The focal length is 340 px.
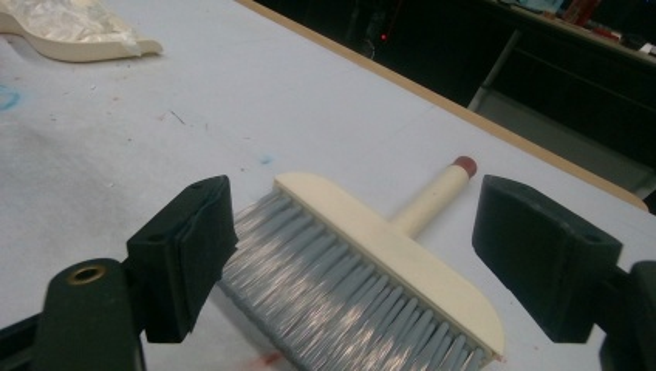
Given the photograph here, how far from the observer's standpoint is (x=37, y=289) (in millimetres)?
152

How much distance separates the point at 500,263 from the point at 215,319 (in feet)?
0.435

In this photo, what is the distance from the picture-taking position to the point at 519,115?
1.504 metres

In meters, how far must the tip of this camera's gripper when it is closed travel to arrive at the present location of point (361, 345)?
0.085

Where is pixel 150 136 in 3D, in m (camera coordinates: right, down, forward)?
(-0.133, -0.036, 0.251)

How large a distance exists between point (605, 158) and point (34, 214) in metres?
1.774

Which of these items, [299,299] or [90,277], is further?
[299,299]

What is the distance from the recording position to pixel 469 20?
1.538 metres

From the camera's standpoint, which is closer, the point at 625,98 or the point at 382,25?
the point at 625,98

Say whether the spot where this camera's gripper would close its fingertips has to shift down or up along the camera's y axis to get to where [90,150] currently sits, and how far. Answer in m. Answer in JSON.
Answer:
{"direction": "up", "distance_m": 0.030}

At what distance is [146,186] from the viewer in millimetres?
214

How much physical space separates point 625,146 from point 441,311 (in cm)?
161.8

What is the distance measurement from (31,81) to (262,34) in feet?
0.943

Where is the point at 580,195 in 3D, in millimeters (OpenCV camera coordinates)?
(275, 11, 362)

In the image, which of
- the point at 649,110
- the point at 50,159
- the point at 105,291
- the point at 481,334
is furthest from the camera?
the point at 649,110

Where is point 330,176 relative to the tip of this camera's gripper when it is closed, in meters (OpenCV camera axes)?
(-0.007, -0.013, 0.158)

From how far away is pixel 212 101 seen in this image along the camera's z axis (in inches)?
12.24

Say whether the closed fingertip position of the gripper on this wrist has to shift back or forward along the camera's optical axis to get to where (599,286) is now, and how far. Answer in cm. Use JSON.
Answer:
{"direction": "back", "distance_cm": 4.6}

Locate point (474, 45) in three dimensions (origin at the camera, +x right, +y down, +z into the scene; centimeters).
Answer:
(67.8, -64.6, 154.7)

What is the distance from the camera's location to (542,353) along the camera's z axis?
0.654 ft

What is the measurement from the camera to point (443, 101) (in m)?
0.514

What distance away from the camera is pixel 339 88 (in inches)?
15.91

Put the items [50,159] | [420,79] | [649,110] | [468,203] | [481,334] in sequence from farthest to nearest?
1. [420,79]
2. [649,110]
3. [468,203]
4. [50,159]
5. [481,334]

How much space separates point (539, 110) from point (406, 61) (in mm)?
754

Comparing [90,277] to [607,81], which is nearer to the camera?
[90,277]

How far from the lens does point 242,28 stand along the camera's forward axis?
47.5cm

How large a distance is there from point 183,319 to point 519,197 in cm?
8.1
